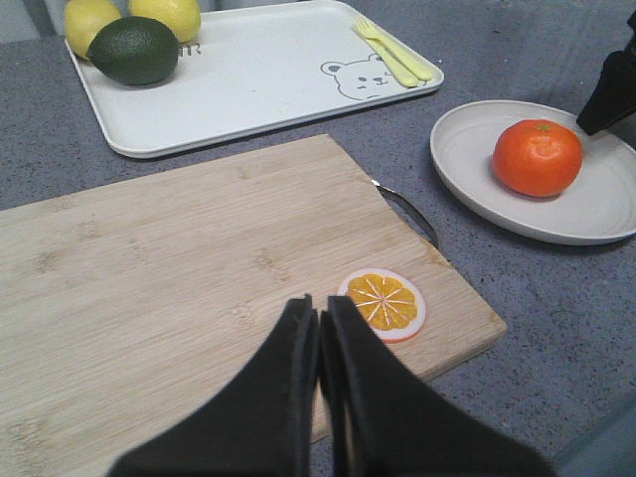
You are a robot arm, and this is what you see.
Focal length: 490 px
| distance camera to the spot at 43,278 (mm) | 311 |
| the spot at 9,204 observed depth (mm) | 377 |
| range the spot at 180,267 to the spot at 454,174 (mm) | 263 |
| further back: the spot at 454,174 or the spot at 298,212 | spot at 454,174 |
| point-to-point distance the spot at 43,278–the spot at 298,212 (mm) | 177 |
